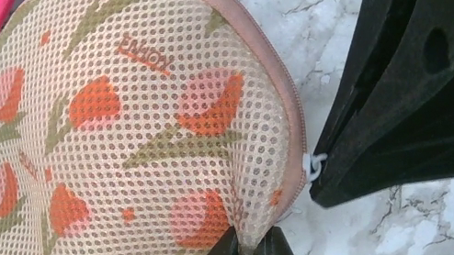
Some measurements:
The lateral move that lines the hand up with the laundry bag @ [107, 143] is 2.1 inches left.
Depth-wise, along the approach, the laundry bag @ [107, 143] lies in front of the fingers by 1.0 inches.
